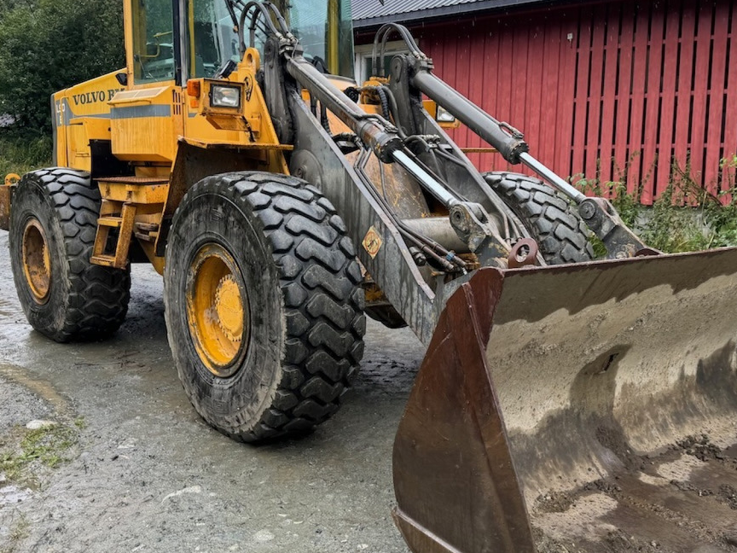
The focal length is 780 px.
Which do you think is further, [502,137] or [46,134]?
[46,134]

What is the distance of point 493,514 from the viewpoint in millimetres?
2296

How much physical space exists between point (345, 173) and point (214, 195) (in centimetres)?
64

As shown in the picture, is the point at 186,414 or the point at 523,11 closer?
the point at 186,414

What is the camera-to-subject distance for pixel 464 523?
2403 millimetres

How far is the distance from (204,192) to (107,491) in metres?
1.43

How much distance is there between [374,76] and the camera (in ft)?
16.4

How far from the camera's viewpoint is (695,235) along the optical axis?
24.8 ft

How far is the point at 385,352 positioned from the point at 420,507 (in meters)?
3.21

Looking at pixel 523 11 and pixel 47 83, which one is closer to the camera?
pixel 523 11

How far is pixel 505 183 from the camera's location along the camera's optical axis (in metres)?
4.62

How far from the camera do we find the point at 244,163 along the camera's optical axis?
456 centimetres

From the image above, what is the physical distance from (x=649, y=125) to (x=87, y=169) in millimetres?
6193

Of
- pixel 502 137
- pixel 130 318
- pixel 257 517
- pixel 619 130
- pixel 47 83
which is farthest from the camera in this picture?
pixel 47 83

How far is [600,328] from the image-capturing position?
2.99 metres

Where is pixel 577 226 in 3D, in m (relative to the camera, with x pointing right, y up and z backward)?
(1.22, 0.29, -4.46)

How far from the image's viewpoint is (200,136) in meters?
4.38

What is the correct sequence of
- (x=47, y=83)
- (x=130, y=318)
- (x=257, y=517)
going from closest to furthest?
(x=257, y=517) < (x=130, y=318) < (x=47, y=83)

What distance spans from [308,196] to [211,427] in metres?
1.31

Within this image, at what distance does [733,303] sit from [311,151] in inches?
85.9

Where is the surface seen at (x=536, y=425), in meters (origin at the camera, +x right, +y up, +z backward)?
(0.65, -0.57, -2.98)

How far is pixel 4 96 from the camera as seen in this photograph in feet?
70.4

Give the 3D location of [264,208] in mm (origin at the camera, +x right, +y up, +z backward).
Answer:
(-459, 304, -3487)
